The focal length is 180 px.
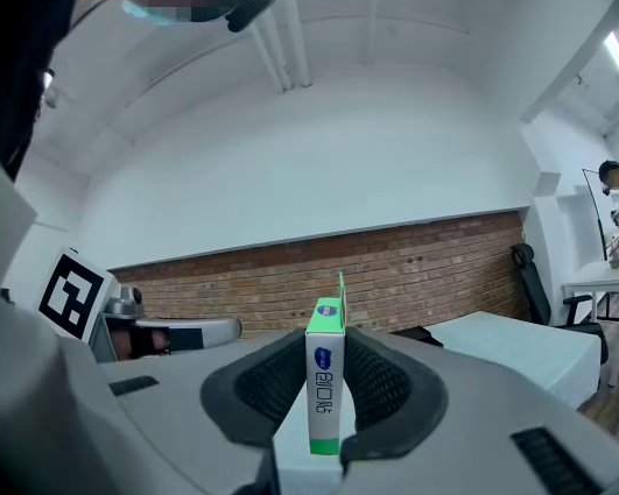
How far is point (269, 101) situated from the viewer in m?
1.21

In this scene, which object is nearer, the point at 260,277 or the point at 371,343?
the point at 371,343

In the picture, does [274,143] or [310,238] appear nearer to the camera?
[310,238]

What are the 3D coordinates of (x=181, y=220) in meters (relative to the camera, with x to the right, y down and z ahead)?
(-0.977, -0.195, 1.192)

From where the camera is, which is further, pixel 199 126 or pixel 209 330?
pixel 199 126

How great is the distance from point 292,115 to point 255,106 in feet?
1.29

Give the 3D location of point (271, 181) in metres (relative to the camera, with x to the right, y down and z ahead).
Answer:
(-0.252, -0.424, 1.082)

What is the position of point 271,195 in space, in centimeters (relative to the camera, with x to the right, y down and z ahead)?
(-24.3, -32.5, 106.7)

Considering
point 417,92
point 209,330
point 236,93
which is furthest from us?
point 236,93

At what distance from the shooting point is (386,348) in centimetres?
7.4

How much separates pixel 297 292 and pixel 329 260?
283 mm

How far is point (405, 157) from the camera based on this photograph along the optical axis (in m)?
0.94

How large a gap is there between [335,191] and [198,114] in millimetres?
1665

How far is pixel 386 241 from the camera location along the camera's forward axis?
1026 mm

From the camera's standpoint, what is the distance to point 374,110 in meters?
1.03

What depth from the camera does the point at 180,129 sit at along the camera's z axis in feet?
4.57

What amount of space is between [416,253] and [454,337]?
53.3 cm

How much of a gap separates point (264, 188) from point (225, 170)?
1.250 feet

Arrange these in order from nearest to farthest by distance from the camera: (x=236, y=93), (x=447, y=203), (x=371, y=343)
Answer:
(x=371, y=343) → (x=447, y=203) → (x=236, y=93)

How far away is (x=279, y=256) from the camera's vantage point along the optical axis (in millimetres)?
1137

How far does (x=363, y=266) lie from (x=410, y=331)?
0.46m

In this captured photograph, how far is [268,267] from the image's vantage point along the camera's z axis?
1140mm

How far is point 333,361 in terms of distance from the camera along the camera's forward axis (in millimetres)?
98
